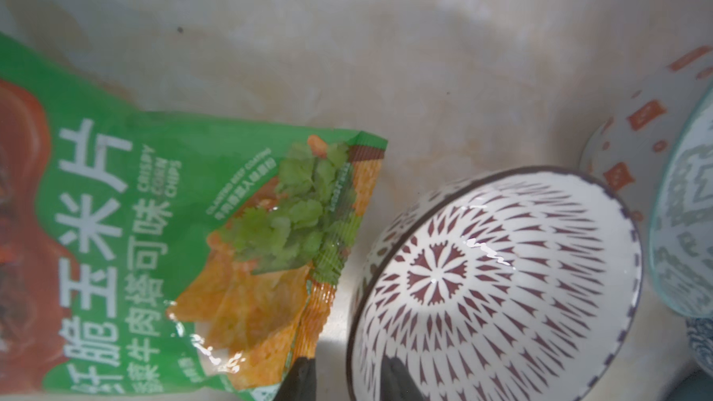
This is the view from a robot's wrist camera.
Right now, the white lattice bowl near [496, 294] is eighty-seven millimetres from the gripper tips.
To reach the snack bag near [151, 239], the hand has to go left.
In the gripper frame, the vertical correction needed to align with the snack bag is forty-six millimetres up.
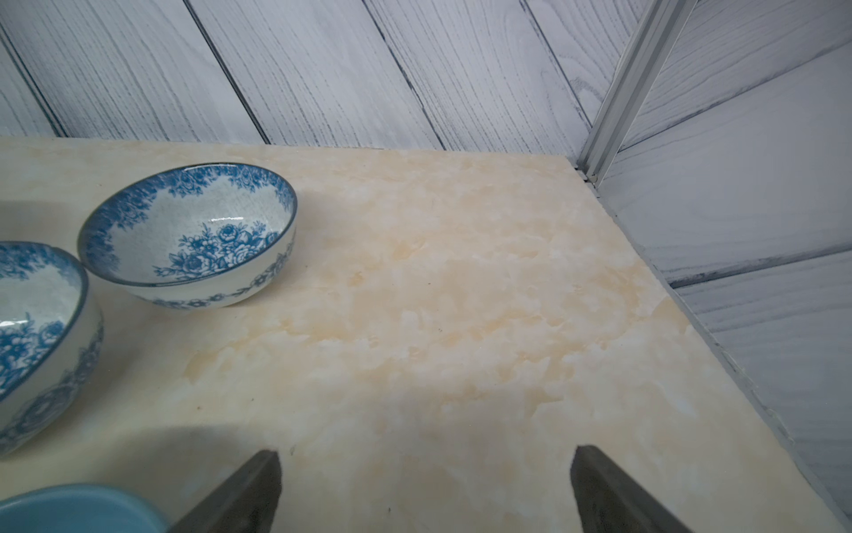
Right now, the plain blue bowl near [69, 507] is one hundred twenty-six millimetres from the gripper tips.
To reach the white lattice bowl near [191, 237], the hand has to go left.
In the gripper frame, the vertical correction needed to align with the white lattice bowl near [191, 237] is eleven millimetres up.
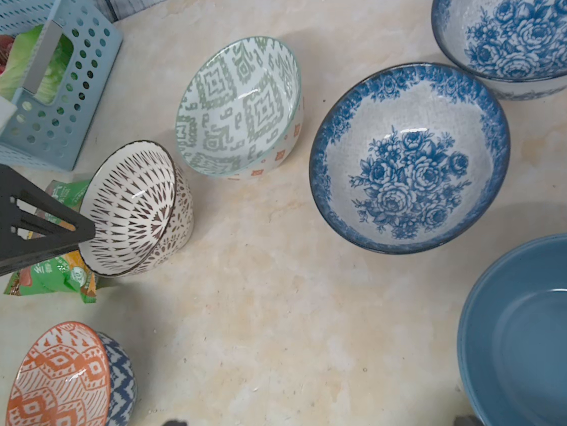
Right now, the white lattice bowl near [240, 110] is three hundred seven millimetres from the gripper tips.
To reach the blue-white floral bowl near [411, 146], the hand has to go right.
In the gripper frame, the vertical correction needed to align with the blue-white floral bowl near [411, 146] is twenty-two millimetres up.
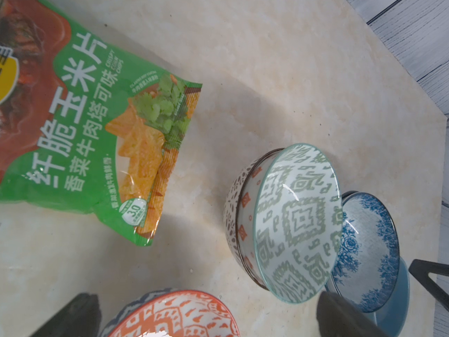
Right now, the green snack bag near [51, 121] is one hundred seventeen millimetres from the gripper tips.
